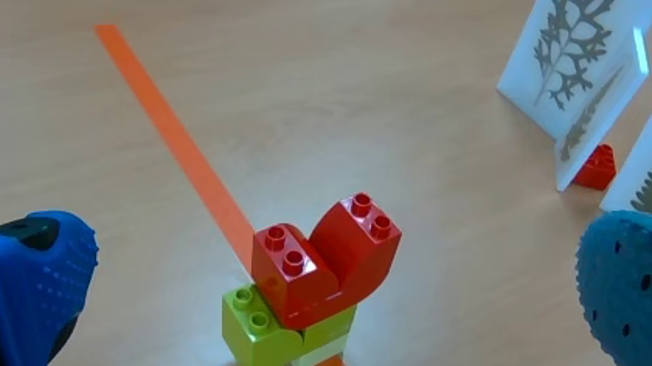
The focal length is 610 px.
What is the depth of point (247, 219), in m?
0.405
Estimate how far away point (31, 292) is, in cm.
9.1
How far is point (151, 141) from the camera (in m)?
0.447
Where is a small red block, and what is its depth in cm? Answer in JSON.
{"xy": [593, 166], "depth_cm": 45.2}
